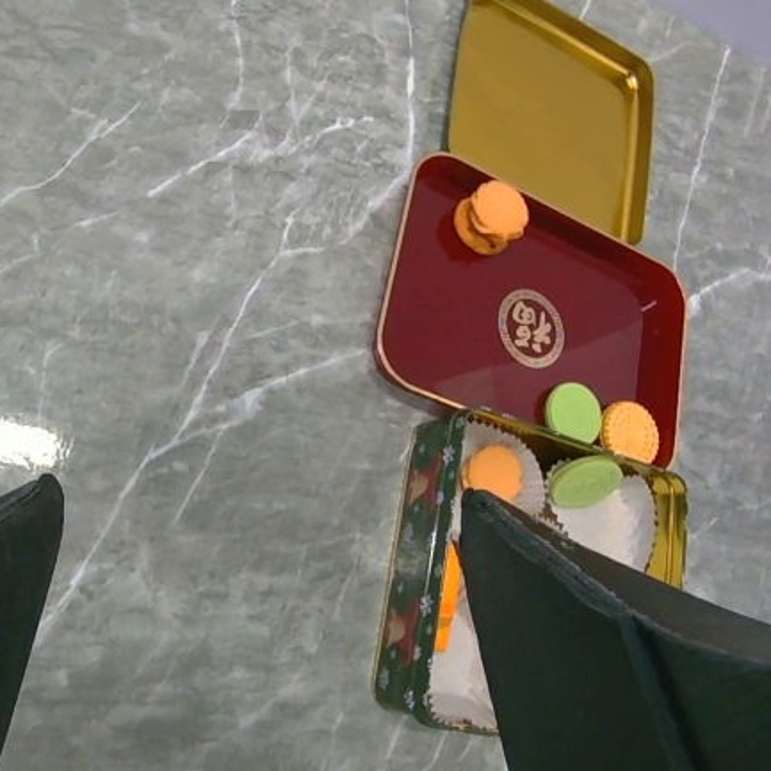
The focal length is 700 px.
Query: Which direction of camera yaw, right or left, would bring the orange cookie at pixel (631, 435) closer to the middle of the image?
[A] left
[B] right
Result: [B] right
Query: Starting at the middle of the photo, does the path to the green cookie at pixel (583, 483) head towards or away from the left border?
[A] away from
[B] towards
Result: [A] away from
